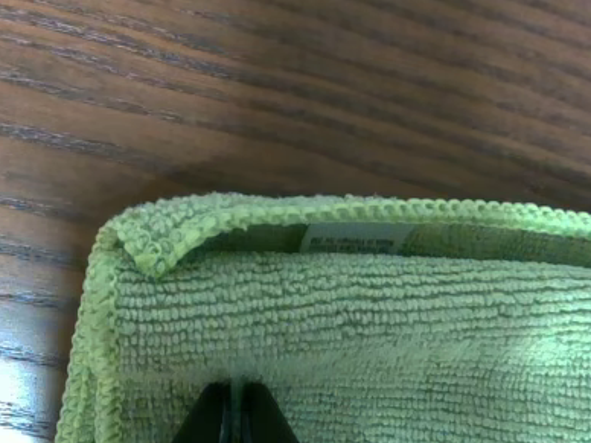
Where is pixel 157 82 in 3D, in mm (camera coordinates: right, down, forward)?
(-27, -27, 94)

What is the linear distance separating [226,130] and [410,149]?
39mm

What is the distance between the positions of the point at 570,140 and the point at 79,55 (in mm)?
105

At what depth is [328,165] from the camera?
10.3cm

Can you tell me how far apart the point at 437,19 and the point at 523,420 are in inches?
3.31

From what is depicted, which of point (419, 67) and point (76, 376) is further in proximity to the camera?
point (419, 67)

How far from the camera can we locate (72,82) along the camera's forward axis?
0.09m

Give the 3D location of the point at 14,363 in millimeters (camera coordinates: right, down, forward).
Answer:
(-54, 27, 89)

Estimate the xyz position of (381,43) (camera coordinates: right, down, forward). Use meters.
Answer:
(0.017, -0.036, 0.105)

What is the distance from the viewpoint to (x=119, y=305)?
80 millimetres

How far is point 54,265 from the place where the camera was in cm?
9.0

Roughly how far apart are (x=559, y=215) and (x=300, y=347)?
0.188 ft

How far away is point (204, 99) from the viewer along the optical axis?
9.7 cm

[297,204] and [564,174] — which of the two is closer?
[297,204]

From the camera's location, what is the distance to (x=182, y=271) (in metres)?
0.08

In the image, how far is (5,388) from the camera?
8.8 centimetres

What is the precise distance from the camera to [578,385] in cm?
10.7

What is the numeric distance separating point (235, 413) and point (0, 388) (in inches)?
1.82

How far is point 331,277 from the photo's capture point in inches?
3.52

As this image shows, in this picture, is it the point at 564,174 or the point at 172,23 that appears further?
the point at 564,174
